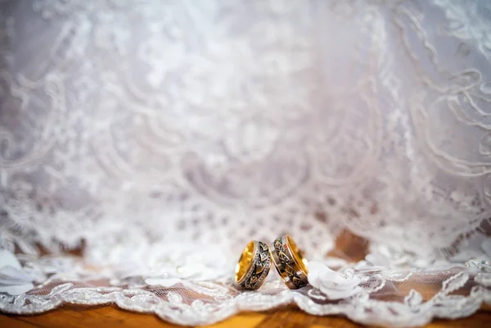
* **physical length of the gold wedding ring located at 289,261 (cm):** 2.2
